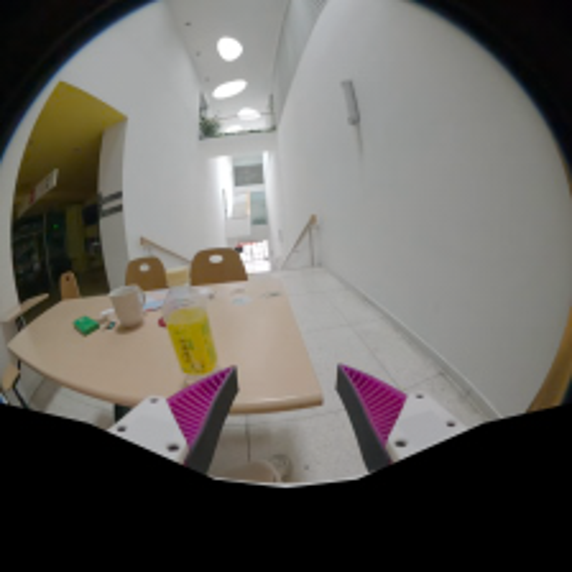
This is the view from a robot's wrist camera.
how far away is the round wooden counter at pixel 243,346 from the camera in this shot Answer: 15.5 inches.
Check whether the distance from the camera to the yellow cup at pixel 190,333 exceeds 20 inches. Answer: No.
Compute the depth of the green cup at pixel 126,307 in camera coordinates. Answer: 17.8 inches.
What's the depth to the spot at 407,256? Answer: 62.3 inches.
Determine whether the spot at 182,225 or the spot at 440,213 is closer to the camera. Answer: The spot at 440,213.
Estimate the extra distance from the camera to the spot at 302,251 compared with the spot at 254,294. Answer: 159.3 inches.
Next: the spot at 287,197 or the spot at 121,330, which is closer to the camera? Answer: The spot at 121,330.
